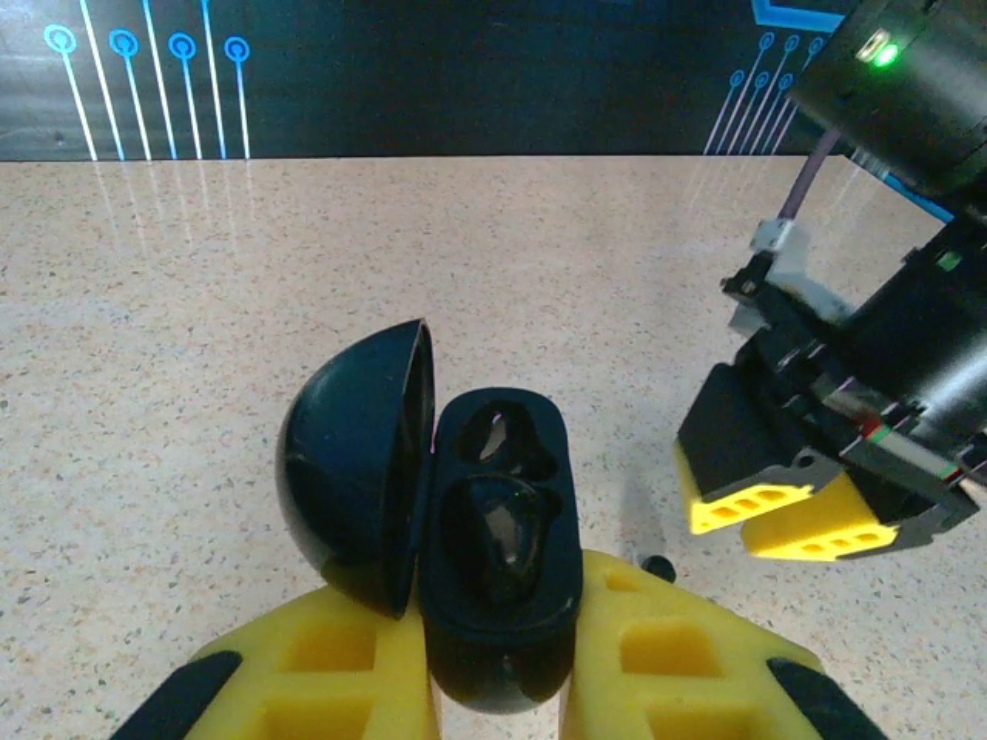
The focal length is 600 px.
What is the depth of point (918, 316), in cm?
19.5
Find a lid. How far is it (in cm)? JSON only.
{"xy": [355, 443], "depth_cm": 6.9}
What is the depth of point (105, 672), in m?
0.22
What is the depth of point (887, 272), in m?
0.58
